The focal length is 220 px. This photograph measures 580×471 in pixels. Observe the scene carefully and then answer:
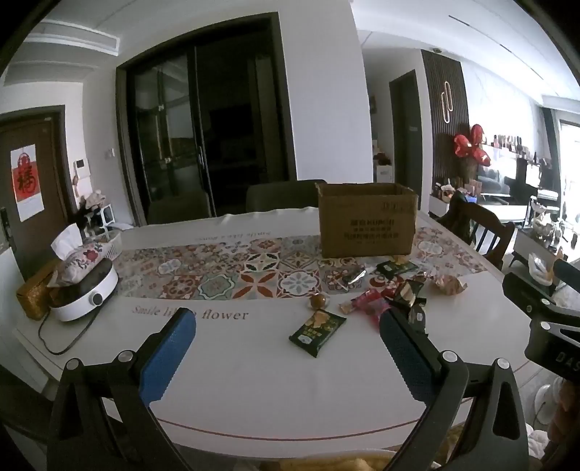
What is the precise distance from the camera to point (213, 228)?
2.676 ft

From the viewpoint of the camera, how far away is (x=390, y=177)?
3390 millimetres

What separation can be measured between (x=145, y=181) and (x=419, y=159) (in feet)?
10.80

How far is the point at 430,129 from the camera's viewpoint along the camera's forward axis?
1.99m

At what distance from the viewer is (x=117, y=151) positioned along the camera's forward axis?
1466 millimetres

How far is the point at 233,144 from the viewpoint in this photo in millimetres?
1659

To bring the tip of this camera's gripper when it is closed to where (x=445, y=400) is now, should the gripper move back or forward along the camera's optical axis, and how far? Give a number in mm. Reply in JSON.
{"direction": "back", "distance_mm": 89}

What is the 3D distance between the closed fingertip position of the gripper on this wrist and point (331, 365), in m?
0.19

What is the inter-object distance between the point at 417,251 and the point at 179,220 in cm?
99.3

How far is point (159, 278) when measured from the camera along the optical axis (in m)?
0.51

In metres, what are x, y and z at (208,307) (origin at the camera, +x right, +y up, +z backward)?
(-0.153, -0.117, -0.401)

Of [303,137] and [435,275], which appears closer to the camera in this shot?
[435,275]

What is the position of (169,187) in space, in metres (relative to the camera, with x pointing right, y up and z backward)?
(-1.060, 0.532, -1.765)

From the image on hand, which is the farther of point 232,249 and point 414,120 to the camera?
point 414,120

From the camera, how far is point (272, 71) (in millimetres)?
1334

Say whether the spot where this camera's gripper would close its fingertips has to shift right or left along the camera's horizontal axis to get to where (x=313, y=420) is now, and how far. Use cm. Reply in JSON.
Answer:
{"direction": "right", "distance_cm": 2.9}

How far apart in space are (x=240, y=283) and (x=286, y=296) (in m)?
0.11

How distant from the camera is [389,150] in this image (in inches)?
130.75

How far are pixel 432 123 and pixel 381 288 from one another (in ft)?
8.66

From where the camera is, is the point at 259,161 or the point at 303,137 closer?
the point at 303,137

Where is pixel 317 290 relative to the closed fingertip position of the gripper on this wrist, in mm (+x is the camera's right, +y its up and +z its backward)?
(57, -49, -292)

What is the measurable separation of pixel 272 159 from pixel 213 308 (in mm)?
1538

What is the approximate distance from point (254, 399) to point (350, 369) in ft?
0.43

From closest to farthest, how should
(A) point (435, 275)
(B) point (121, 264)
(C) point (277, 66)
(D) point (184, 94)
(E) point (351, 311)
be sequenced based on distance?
(E) point (351, 311) < (A) point (435, 275) < (B) point (121, 264) < (C) point (277, 66) < (D) point (184, 94)

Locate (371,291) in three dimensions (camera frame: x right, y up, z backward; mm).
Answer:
(147, -79, -368)

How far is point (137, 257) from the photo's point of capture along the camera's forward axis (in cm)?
65.1

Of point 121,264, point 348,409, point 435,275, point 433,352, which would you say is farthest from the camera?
point 121,264
